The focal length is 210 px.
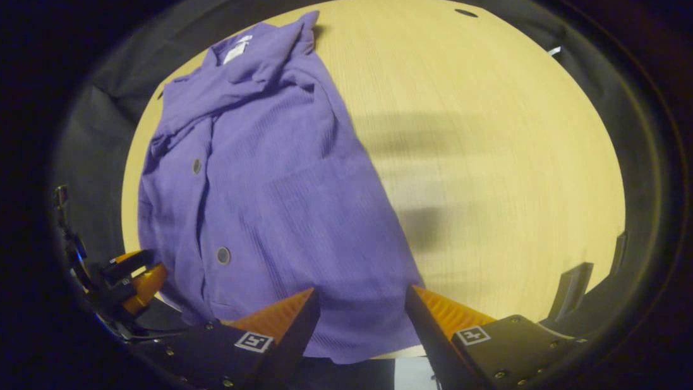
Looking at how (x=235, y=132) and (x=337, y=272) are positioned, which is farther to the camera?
(x=235, y=132)

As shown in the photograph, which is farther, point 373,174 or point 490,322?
point 373,174

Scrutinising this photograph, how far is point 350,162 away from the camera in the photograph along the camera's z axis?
0.16 meters

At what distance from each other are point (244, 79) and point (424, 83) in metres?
0.21

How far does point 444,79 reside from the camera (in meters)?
0.17

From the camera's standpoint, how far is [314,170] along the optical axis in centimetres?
16.2

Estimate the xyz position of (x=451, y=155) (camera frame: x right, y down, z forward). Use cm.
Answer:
(9.1, -3.9, 15.5)

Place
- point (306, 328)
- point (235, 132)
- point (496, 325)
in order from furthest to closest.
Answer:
1. point (235, 132)
2. point (306, 328)
3. point (496, 325)

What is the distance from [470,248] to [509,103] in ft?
0.60

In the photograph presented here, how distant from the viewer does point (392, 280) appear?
0.459 feet

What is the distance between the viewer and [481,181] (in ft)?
0.48

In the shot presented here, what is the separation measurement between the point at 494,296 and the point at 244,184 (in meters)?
0.26

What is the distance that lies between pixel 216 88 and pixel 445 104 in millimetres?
287

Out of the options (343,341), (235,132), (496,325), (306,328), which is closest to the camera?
(496,325)

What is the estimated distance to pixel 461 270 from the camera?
138 millimetres

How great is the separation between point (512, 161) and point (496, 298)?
0.15 metres

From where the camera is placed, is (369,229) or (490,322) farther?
(369,229)

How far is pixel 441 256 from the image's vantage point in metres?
0.14

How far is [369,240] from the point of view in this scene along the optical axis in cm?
14.8

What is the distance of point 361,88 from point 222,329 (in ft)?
0.81

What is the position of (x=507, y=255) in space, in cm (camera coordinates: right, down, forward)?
(14.3, 6.0, 13.0)

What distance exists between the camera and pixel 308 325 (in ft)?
0.35

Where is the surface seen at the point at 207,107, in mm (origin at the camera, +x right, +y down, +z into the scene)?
(-174, -123, 185)
